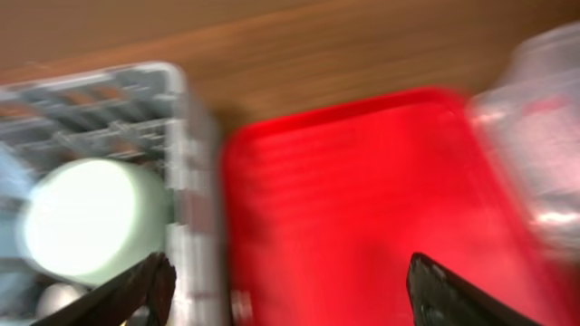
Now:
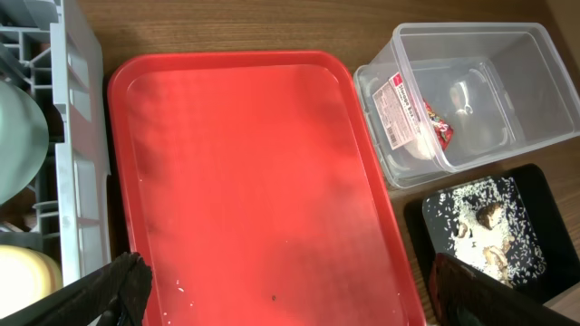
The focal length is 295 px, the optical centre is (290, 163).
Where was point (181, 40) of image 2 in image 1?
[284, 103]
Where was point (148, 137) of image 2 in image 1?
[257, 201]
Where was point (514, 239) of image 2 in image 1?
out of view
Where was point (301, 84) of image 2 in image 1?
[412, 127]
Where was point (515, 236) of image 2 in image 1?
out of view
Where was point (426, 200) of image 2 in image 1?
out of view
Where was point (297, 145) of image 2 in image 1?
[414, 198]
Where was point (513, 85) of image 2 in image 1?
out of view
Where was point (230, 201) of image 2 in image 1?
[340, 266]
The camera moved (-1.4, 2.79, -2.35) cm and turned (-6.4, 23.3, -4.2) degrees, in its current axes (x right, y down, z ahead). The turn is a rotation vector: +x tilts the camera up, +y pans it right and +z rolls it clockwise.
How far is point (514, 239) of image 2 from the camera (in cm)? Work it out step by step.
In image 1: out of view, so can't triangulate
Estimated depth ≈ 45.6 cm
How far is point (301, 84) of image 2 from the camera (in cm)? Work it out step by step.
In image 1: (412, 127)
Lens distortion: small
With the camera's turn undone = (412, 127) rotated by (6.4, -23.3, 4.2) degrees = (290, 101)
Shift in y = 101 - 84 = 17 px
Pixels from centre = 101 - 163 = -62 px
Depth = (focal length · move down - pixels from centre · move ahead) / shift = (295 · 2.79 - (-62) · (-2.35)) / 17 = (823.05 - 145.7) / 17 = 677.35 / 17 = 39.8 cm
